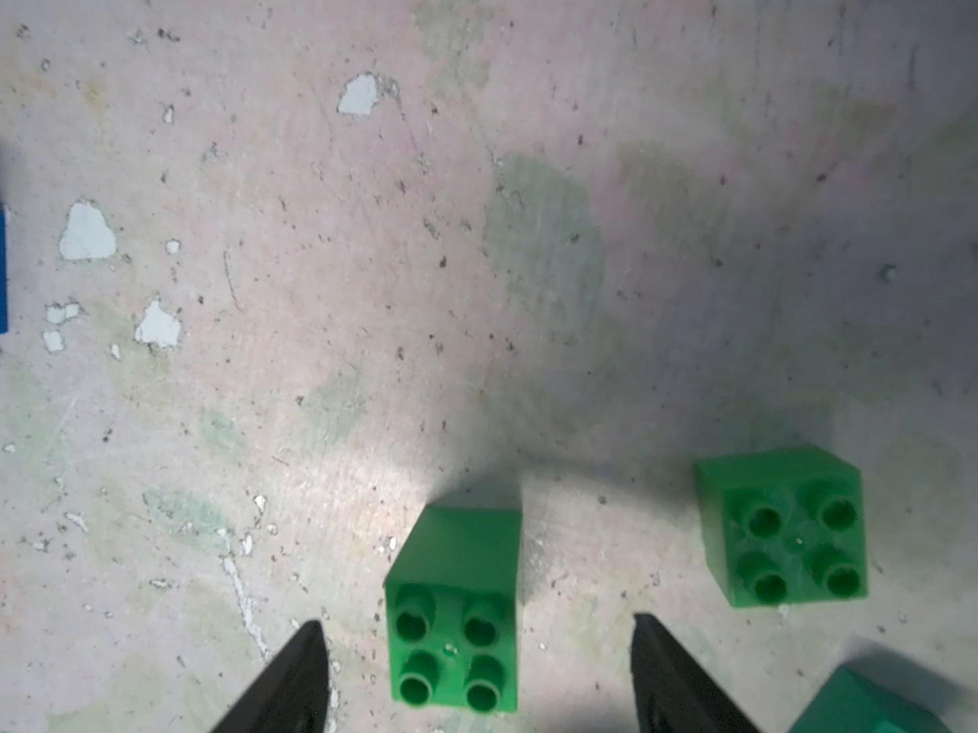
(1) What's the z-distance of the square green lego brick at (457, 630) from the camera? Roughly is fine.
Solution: Depth: 108 millimetres.
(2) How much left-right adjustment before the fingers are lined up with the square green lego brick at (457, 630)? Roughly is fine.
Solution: 3 millimetres left, roughly.
